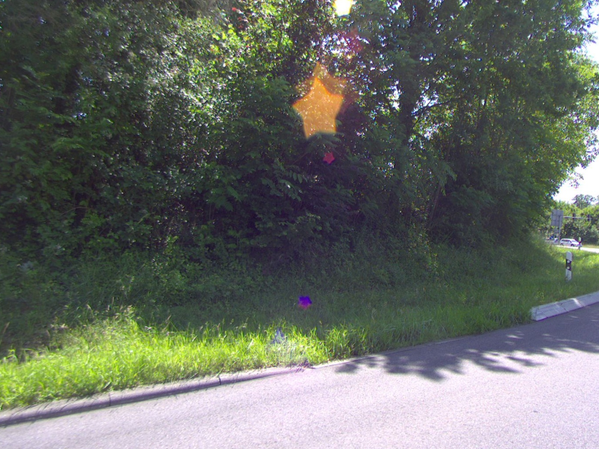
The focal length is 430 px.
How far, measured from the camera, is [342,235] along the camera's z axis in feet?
36.0

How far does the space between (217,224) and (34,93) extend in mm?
3883

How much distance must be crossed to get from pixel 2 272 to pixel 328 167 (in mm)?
5887

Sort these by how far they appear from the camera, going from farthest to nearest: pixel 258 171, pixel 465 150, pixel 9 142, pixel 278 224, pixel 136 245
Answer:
1. pixel 465 150
2. pixel 258 171
3. pixel 278 224
4. pixel 136 245
5. pixel 9 142

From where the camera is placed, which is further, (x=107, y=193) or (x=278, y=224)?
(x=278, y=224)

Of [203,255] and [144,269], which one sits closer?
[144,269]

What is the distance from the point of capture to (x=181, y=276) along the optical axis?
7786 mm

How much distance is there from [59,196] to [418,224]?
9.49 meters

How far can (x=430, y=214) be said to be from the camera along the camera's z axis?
13356 mm

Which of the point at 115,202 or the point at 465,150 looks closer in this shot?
the point at 115,202

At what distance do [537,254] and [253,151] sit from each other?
50.1ft

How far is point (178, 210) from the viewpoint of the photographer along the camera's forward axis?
8.99 metres

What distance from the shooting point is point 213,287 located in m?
7.84

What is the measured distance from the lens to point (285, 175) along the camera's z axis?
26.4 feet

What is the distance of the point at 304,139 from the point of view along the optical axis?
9670 millimetres

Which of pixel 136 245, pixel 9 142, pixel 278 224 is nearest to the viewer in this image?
pixel 9 142

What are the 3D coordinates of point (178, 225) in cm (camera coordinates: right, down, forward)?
(-240, 2, 872)

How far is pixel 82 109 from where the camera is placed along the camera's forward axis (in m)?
7.42

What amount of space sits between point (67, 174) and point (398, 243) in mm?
7918

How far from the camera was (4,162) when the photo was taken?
7022mm

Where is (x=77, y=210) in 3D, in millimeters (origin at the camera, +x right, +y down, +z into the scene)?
(-4193, -247, 8381)

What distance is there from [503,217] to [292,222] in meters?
12.4

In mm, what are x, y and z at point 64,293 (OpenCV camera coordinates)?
(-3561, 1006, 6732)
